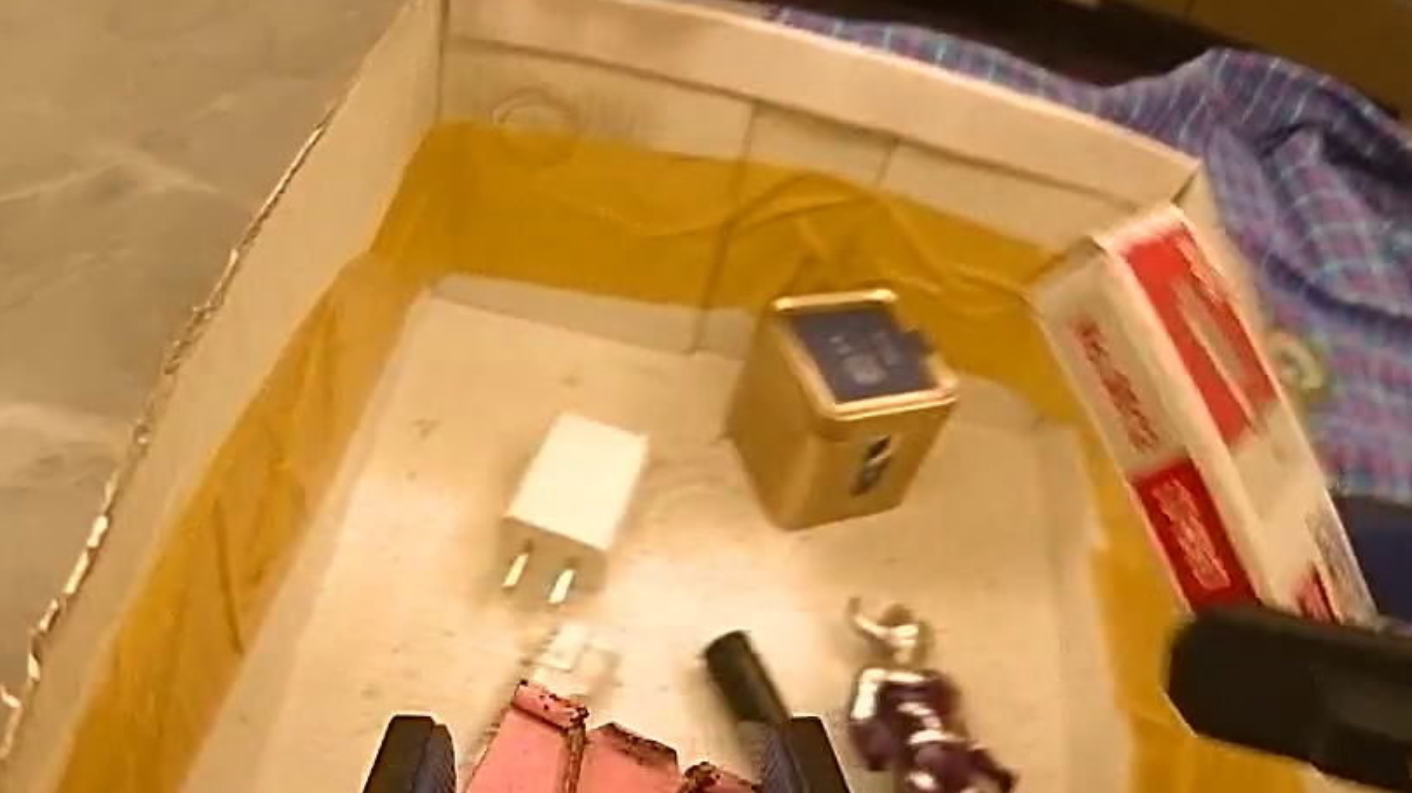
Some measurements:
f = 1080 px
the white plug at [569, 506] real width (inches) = 1.1
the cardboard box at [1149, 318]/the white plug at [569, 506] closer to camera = cardboard box
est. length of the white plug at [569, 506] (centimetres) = 5.0
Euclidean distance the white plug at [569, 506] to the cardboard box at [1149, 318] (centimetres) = 18.5
